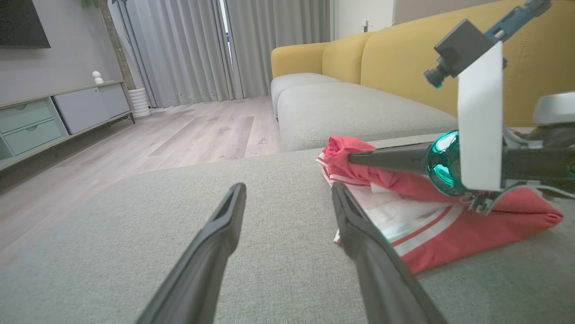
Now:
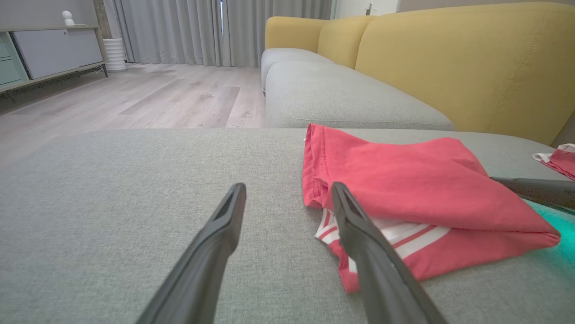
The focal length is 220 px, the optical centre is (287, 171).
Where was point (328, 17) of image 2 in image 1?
[328, 39]
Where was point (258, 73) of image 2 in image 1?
[269, 101]
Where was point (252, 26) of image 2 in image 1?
[258, 59]
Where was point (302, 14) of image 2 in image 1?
[304, 40]
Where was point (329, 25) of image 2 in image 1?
[331, 47]
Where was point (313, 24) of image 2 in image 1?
[315, 48]
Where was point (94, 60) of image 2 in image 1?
[122, 110]
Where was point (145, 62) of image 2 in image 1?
[166, 106]
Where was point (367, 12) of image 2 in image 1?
[365, 29]
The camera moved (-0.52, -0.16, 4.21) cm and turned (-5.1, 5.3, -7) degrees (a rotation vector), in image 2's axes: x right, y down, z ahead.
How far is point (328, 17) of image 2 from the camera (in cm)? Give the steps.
Same point in image 1: (328, 39)
Lens distortion: small
Without the rotation = (328, 39) rotated by (5.1, -5.3, 7) degrees = (327, 19)
Parallax in y = 19 - 17 = 2 px, too small to triangulate
Estimated depth ~ 310.1 cm
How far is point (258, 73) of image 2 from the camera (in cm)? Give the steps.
Same point in image 1: (269, 101)
Lens distortion: small
Without the rotation = (269, 101) rotated by (5.1, -5.3, 7) degrees = (258, 75)
Parallax in y = 75 - 73 = 2 px, too small to triangulate
Estimated depth ~ 290.5 cm
